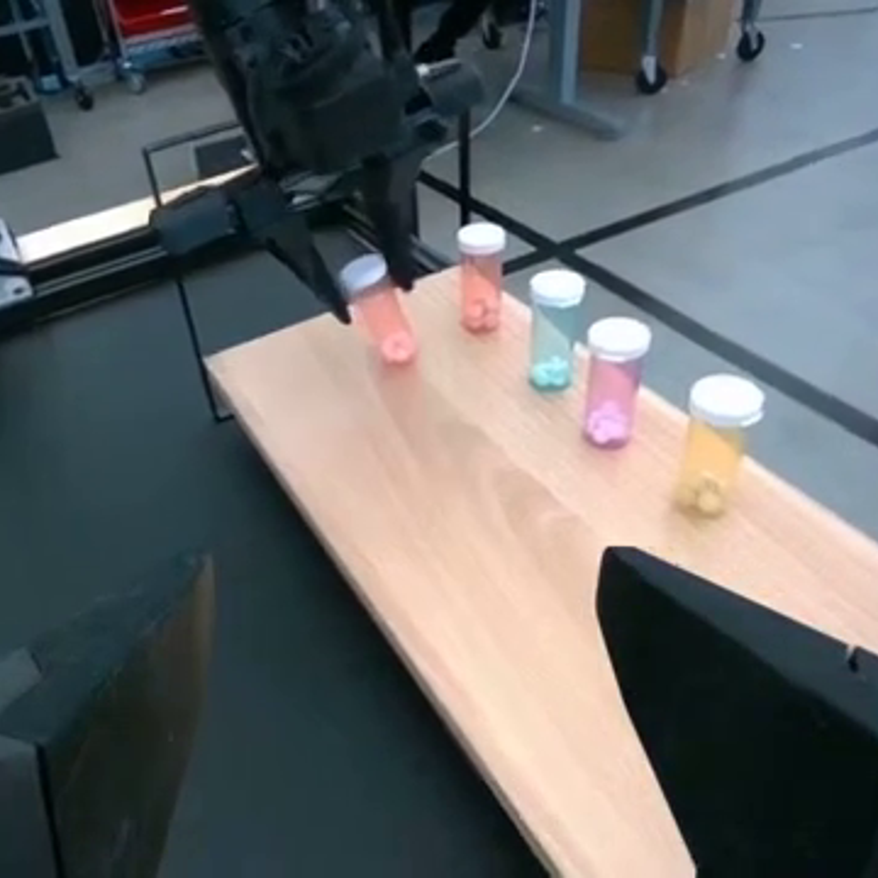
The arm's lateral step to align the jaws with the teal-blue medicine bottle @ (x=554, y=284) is 107 mm right.
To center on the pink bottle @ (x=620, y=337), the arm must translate right.
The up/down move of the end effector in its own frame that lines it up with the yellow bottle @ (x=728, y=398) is 41 mm down.
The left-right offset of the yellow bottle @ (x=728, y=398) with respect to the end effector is 153 mm right.
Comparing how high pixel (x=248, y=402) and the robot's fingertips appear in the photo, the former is higher.
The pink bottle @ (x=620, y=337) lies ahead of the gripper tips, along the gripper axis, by 263 mm.
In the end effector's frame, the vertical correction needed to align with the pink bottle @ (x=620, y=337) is 27 mm down.
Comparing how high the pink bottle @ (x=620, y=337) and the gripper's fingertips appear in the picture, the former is higher.
